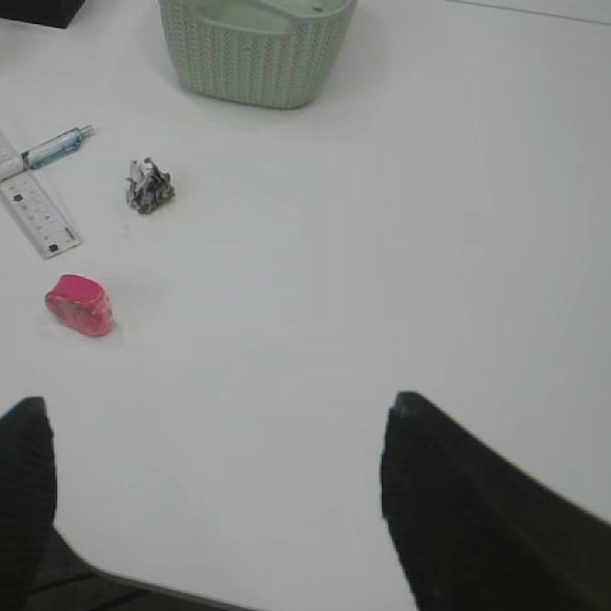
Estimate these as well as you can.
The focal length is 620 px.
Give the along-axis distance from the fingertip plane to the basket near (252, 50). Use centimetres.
approx. 40.3 centimetres
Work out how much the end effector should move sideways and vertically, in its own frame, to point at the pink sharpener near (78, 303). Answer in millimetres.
76 millimetres to the left, 88 millimetres down
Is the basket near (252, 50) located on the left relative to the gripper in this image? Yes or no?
no
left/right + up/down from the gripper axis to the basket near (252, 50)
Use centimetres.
3.5 centimetres to the right, 3.6 centimetres up
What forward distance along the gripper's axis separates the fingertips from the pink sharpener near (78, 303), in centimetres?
approx. 22.6 centimetres
